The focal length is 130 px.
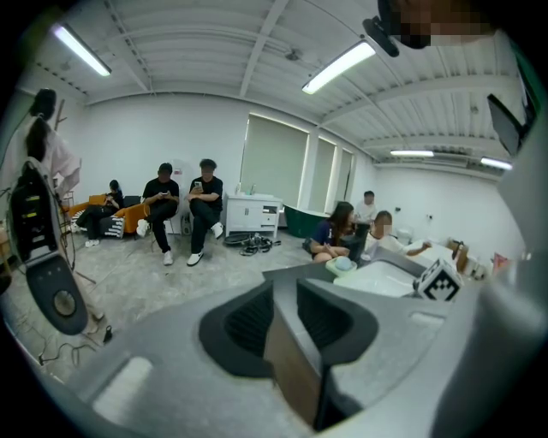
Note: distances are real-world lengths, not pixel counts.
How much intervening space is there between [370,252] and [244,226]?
1.929m

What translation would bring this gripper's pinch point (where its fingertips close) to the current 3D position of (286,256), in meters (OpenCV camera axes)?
(0.087, 0.551, 1.755)

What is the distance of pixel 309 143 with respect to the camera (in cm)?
281.3

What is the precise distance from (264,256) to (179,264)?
3.576ft

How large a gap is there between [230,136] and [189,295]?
251.9 centimetres

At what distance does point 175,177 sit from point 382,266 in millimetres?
2694

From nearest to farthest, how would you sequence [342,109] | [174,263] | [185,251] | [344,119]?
[174,263], [185,251], [342,109], [344,119]

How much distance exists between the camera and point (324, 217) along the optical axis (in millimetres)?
2622

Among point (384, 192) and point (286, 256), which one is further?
point (384, 192)

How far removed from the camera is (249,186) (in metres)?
2.565

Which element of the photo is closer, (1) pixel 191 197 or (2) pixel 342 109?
(1) pixel 191 197

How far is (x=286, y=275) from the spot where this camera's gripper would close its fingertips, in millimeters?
286

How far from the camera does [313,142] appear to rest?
2830 millimetres

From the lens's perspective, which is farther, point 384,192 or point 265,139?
point 384,192

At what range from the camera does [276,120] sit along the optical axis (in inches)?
94.11

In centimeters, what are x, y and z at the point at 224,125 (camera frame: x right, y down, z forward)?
(-102.9, -168.4, 202.2)

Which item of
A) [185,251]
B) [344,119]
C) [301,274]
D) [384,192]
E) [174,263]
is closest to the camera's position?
[301,274]

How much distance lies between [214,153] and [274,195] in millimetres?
1487

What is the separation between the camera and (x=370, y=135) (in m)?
2.659

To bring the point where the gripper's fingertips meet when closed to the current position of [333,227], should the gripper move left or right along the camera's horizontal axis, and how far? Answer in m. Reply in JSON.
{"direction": "right", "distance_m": 0.534}

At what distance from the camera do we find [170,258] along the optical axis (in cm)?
121.7

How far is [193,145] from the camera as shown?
74.22 inches

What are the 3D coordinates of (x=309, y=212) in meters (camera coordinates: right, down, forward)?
(0.617, -0.061, 2.671)

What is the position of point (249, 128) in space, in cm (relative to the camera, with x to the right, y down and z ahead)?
(-60.2, -172.0, 225.0)

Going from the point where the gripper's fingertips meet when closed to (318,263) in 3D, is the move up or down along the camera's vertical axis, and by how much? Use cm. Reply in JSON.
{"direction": "down", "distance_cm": 12.7}

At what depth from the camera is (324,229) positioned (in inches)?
50.48

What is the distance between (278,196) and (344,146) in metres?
2.433
